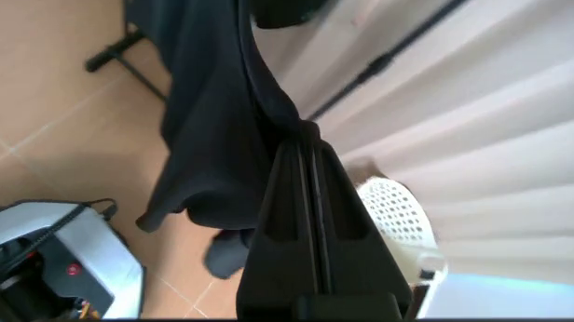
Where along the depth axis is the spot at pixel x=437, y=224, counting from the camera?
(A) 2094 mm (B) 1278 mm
B
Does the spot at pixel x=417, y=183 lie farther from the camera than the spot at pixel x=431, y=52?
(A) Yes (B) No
A
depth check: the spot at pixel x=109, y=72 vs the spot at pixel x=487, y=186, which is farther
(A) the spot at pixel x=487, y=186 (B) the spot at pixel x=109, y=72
B
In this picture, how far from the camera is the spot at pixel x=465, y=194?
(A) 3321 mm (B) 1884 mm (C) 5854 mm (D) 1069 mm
D
